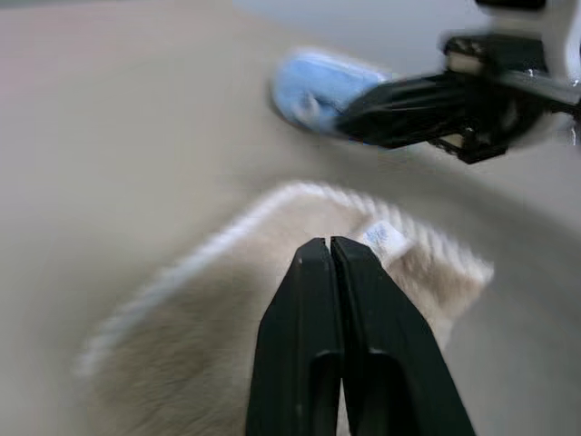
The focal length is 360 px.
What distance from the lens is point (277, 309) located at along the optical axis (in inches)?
2.72

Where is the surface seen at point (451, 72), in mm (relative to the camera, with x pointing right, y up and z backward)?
(84, 77, -185)

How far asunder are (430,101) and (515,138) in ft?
0.18

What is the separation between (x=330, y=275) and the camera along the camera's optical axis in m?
0.07

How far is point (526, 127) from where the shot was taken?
191mm

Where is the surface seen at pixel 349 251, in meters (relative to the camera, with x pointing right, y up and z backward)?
(0.014, -0.007, -0.083)

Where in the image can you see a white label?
(383, 238)

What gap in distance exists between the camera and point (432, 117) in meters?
0.18

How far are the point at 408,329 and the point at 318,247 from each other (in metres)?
0.03

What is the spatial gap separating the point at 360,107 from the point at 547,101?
85 millimetres

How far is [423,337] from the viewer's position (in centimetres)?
6.3

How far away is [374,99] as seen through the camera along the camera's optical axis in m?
0.18

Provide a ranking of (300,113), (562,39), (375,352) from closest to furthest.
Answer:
(375,352) < (562,39) < (300,113)

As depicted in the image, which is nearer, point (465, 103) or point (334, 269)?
point (334, 269)

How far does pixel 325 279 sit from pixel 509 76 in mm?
162

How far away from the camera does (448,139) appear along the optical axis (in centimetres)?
20.0

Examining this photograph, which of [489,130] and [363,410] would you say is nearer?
[363,410]

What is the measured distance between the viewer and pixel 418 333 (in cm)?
6.3
